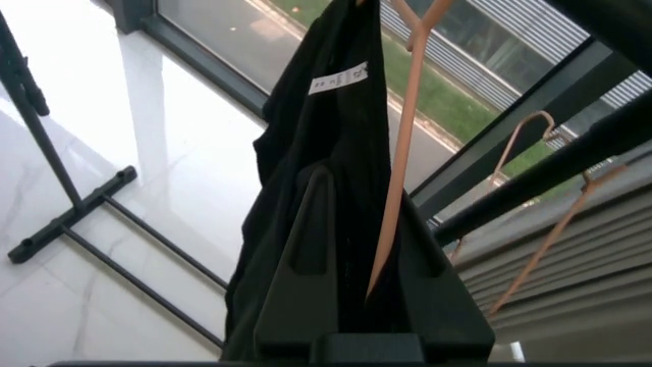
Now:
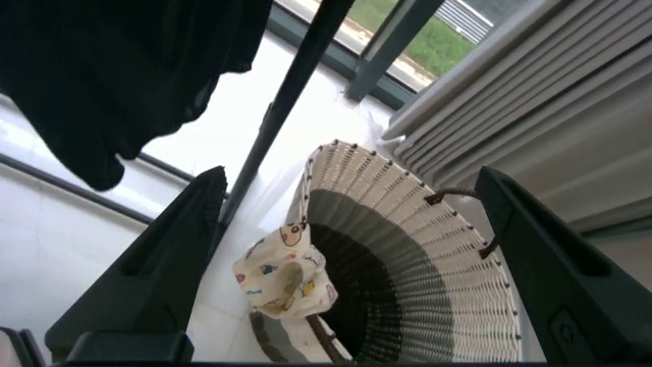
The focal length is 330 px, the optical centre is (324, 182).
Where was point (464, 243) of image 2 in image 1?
out of view
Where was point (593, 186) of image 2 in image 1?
out of view
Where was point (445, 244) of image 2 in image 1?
out of view
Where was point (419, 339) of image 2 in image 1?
out of view
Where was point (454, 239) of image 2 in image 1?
out of view
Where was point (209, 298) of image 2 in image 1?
out of view
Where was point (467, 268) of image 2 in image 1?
out of view
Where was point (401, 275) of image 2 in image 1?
out of view
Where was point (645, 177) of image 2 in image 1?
out of view
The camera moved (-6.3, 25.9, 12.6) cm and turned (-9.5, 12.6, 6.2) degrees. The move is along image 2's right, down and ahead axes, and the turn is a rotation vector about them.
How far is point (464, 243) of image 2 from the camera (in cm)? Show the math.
Match in image 1: out of view, so can't triangulate
Depth: about 63.2 cm
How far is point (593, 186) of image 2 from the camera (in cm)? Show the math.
Match in image 1: out of view, so can't triangulate
Depth: about 112.5 cm
